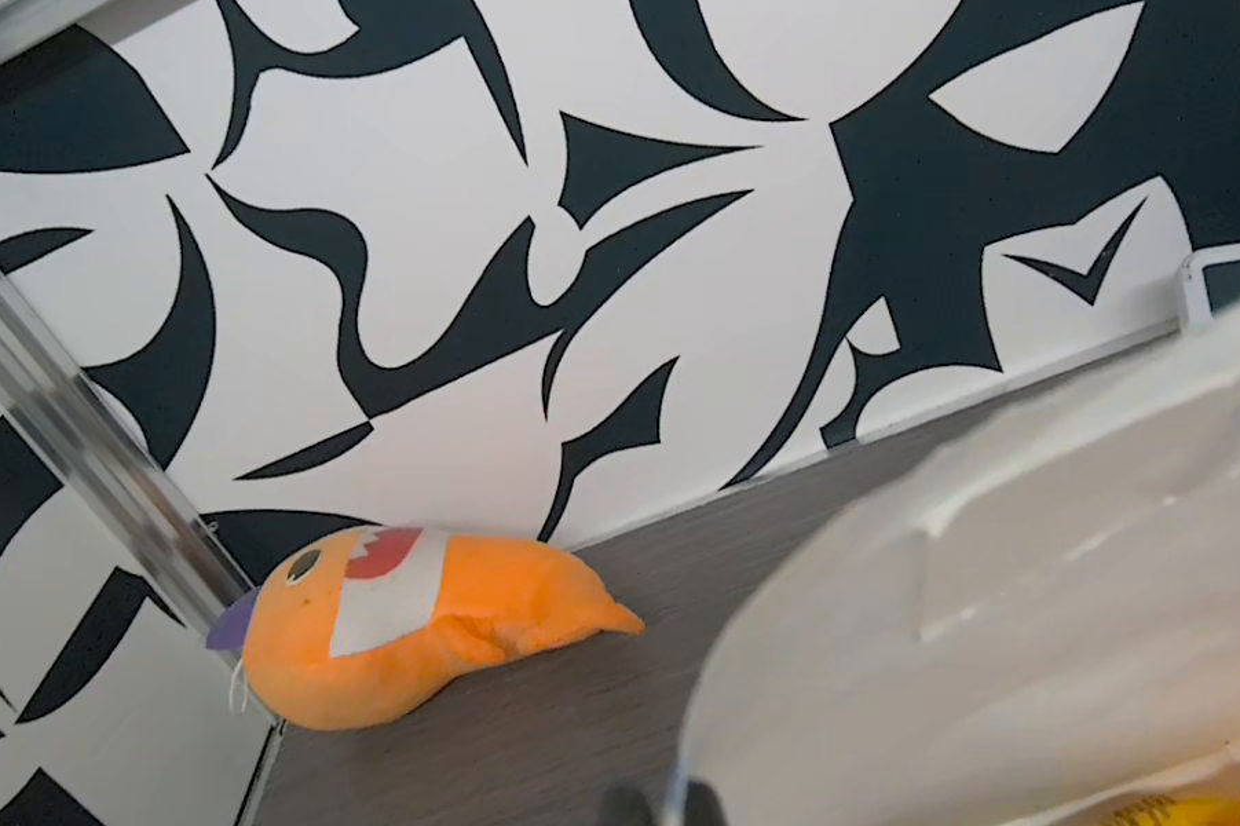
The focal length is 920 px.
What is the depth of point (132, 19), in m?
0.478
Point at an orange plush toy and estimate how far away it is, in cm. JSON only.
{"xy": [399, 607], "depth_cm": 49.7}
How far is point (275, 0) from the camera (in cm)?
47.7
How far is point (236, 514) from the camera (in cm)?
61.8
